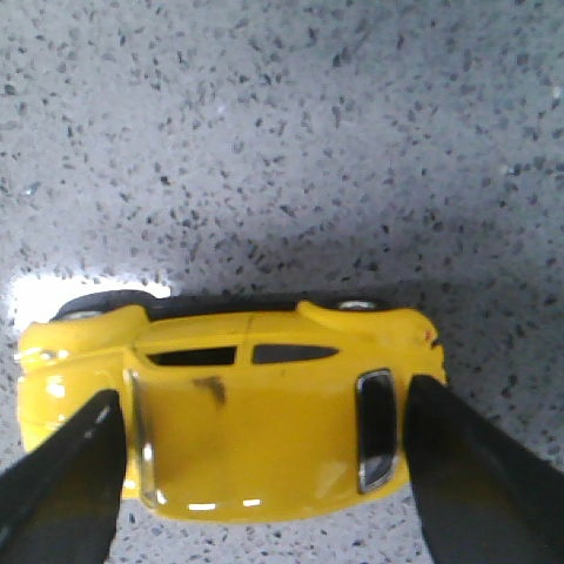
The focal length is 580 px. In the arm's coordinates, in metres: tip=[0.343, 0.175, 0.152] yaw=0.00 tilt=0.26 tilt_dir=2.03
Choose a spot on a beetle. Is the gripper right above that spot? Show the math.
Beetle: at (253, 411)
Going straight down, the gripper lands at: (274, 427)
Gap right in the image ≈ -0.004 m
Gap up in the image ≈ 0.004 m
Image right, in the arm's axes = (cos(yaw), sin(yaw)) = (cos(0.00), sin(0.00)) = (1.000, 0.000)
Image up, in the arm's axes = (-sin(yaw), cos(yaw)) = (0.000, 1.000)
Move = gap right · image right + gap up · image up = -0.004 · (1.000, 0.000) + 0.004 · (0.000, 1.000) = (-0.004, 0.004) m
Goal = tip + move = (0.343, 0.175) + (-0.004, 0.004) = (0.339, 0.179) m
Distance to move = √((-0.004)² + 0.004²) = 0.006 m
Lined up (within 0.02 m)? 0.006 < 0.02, so yes
